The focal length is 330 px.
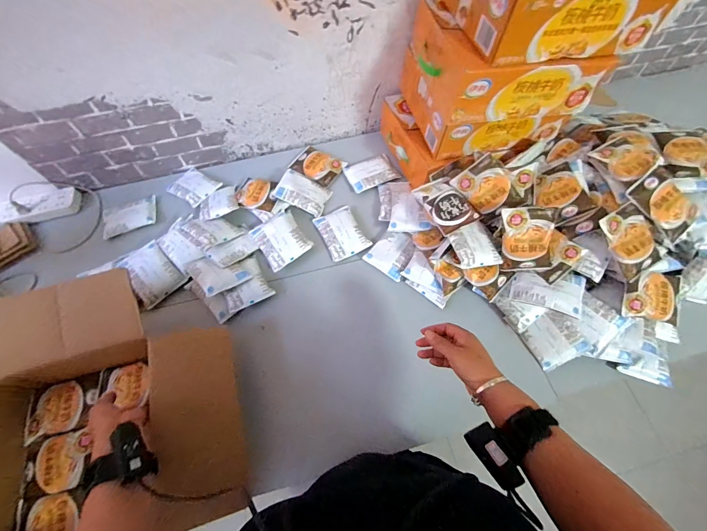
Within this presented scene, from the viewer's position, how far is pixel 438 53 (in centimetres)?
63.1

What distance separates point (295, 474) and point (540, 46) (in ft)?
2.858

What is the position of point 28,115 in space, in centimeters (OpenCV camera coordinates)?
(-68.1, -31.5, 68.9)

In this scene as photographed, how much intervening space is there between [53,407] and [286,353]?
430 millimetres

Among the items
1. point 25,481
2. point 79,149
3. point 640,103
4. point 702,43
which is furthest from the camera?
point 640,103

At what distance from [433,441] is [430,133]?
2.083 ft

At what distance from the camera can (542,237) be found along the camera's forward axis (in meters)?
0.634

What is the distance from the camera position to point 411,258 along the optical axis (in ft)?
2.447

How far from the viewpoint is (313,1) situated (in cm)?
64.6

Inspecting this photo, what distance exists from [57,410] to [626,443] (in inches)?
63.97

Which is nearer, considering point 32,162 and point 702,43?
point 32,162

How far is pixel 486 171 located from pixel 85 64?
841 mm

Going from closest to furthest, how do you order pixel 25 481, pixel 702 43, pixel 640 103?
pixel 25 481
pixel 702 43
pixel 640 103

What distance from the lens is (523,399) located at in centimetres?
40.8

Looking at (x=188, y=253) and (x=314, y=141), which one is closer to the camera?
(x=188, y=253)

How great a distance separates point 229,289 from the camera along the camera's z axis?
0.705 m

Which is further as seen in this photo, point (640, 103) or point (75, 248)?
point (640, 103)

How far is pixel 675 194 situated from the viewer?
639 millimetres

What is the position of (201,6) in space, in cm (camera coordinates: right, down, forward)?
(-28.6, -48.7, 61.9)

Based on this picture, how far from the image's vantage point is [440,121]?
0.689 m

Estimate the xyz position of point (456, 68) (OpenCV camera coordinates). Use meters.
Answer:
(0.183, -0.350, 0.583)

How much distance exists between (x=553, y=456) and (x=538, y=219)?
42.6cm

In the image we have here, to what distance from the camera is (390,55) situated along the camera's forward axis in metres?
0.785
